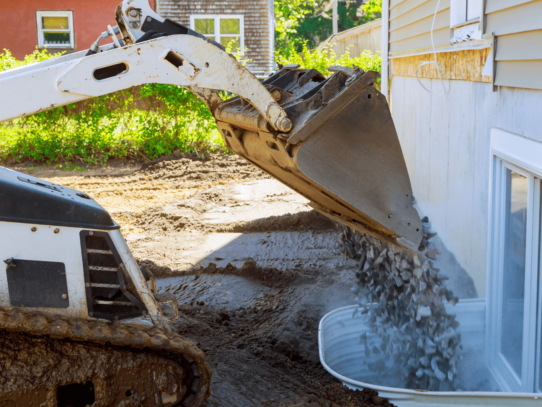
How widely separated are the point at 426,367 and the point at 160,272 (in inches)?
144

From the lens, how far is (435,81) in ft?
21.4

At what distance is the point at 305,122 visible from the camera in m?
3.25

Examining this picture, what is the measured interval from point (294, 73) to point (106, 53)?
1642 millimetres

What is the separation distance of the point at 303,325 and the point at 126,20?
2900 millimetres

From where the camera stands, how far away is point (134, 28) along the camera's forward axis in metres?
3.63

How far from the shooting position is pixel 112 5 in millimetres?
20583

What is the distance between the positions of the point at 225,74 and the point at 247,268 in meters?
3.94

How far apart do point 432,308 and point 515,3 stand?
213 cm

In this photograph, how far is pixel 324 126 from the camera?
3.31 meters

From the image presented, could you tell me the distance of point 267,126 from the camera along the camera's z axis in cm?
339

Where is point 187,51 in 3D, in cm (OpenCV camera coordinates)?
(-43, -79, 304)

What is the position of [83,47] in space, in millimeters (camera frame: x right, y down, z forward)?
(-6388, -5321, 20168)

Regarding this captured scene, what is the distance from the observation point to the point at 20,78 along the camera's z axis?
277cm

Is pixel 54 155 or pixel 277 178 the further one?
pixel 54 155

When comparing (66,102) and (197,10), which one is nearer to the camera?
(66,102)

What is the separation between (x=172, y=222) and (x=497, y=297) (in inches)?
231

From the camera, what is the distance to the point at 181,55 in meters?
3.03

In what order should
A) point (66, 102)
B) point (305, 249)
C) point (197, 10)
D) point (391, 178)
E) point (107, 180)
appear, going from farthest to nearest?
point (197, 10) > point (107, 180) > point (305, 249) > point (391, 178) > point (66, 102)

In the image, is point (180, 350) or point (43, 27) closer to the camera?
point (180, 350)

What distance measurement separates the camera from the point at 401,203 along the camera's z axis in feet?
11.5

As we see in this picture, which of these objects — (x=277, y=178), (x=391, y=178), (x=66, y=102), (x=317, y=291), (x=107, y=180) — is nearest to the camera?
(x=66, y=102)

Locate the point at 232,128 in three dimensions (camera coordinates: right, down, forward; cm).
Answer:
(-28, -54, 419)
